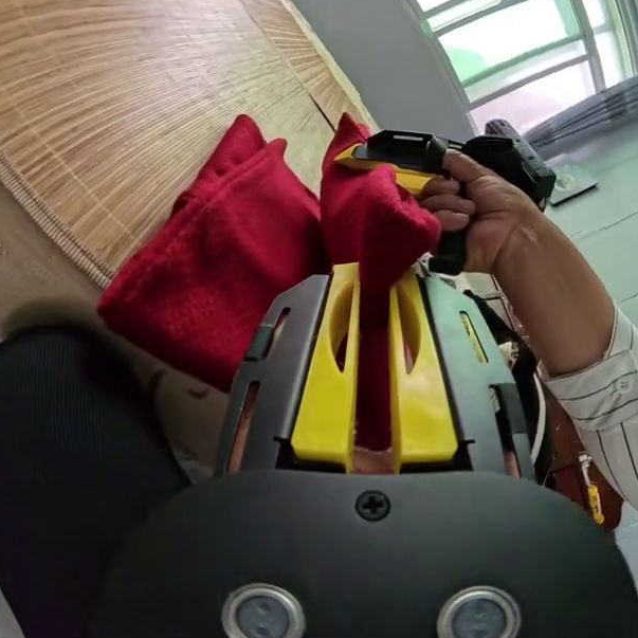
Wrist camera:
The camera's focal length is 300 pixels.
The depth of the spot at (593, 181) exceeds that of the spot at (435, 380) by 158 centimetres.
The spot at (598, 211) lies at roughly 156 centimetres from the camera.
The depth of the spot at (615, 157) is 155 centimetres.
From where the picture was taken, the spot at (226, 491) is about 6 centimetres away.
